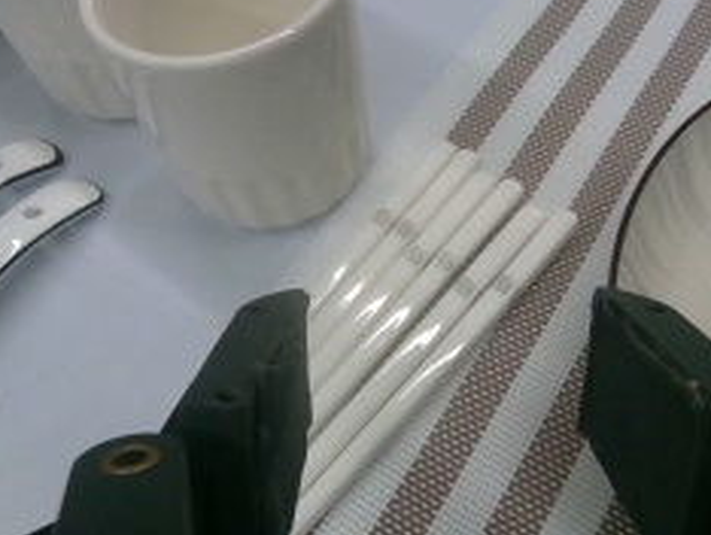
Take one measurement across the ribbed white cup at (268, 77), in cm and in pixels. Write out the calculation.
Physical span ~ 5.7 cm
Edges: (126, 77), (360, 77)
Span in the image = 360 - 126 = 234 px
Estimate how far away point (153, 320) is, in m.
0.19
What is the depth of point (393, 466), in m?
0.16
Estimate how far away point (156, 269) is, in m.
0.20
